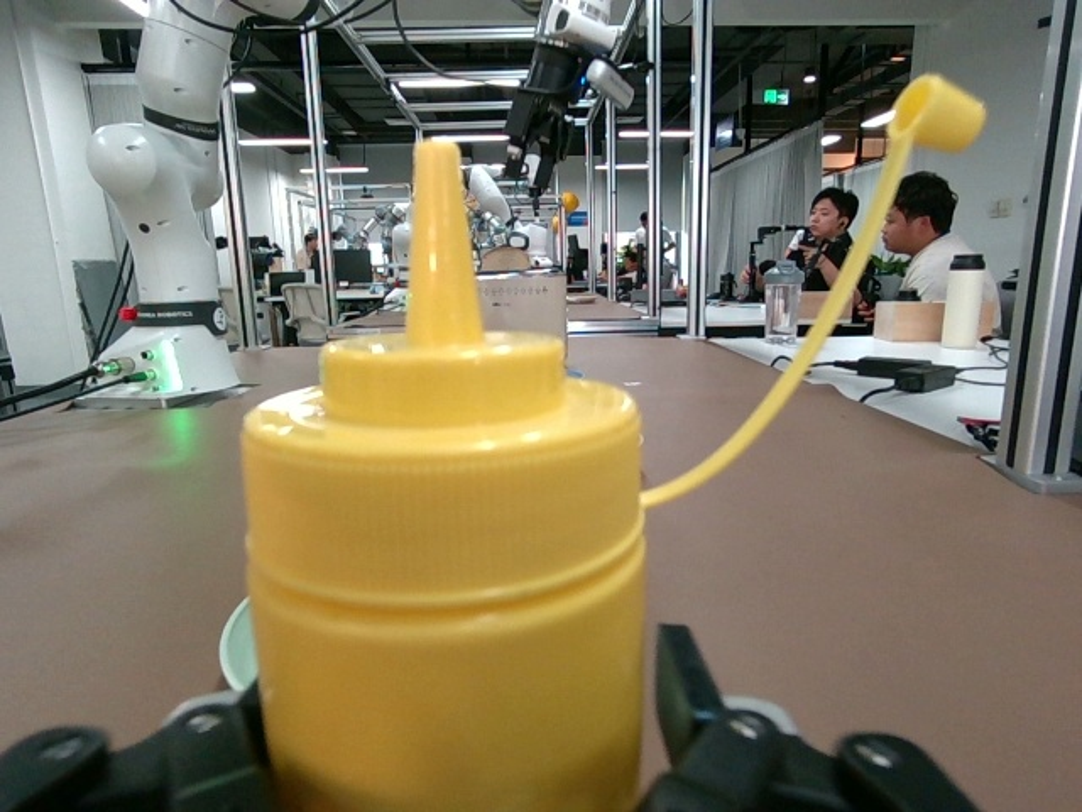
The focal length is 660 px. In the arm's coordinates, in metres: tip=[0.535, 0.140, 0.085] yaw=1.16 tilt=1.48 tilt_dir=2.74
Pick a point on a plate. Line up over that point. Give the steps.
Plate: at (239, 660)
Going straight down, the gripper lands: below the image
Offset right in the image ≈ -0.124 m
Offset up in the image ≈ 0.107 m
Image right, in the arm's axes = (cos(yaw), sin(yaw)) = (cos(1.16), sin(1.16)) = (0.399, 0.917)
Image up, in the arm's axes = (-sin(yaw), cos(yaw)) = (-0.917, 0.399)
Move = offset right × image right + offset up × image up = -0.124 × (0.399, 0.917) + 0.107 × (-0.917, 0.399) = (-0.148, -0.071) m
Goal = tip + move = (0.535, 0.140) + (-0.148, -0.071) = (0.387, 0.069) m
Distance to move = √((-0.148)² + (-0.071)²) = 0.164 m
Lined up already (within 0.02 m)? 0.164 ≥ 0.02, so no
